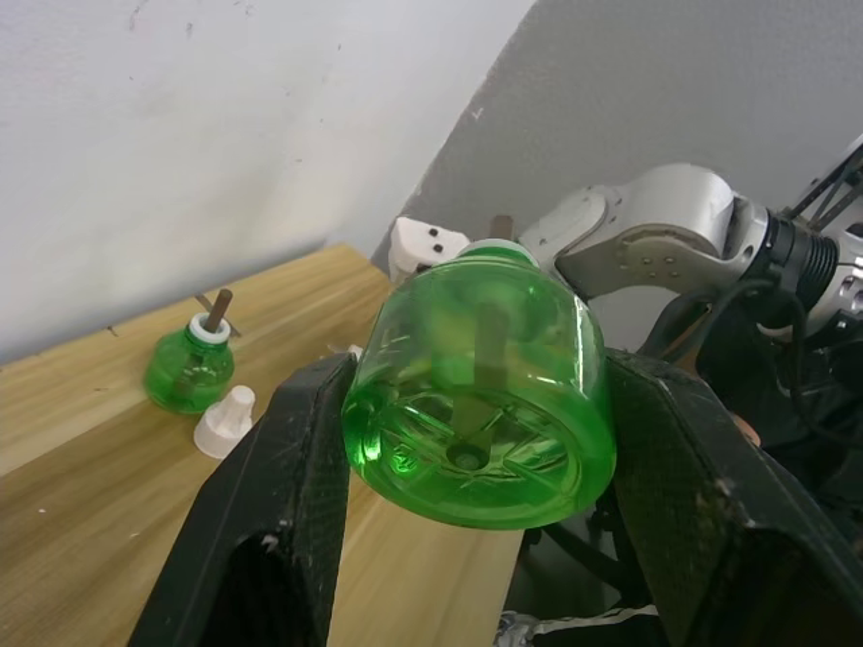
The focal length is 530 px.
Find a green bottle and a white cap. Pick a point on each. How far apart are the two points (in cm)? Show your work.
Green bottle: pixel (478, 418), depth: about 8.1 cm
White cap: pixel (223, 425), depth: about 29.0 cm
Difference across the image: about 12.8 cm
Depth difference = 29.0 - 8.1 = 20.9 cm
Distance = sqrt(difference across the image^2 + depth difference^2) = sqrt(12.8^2 + 20.9^2) = 24.5 cm
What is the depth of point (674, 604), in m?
0.068
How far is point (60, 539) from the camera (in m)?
0.227
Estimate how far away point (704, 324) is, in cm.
28.1
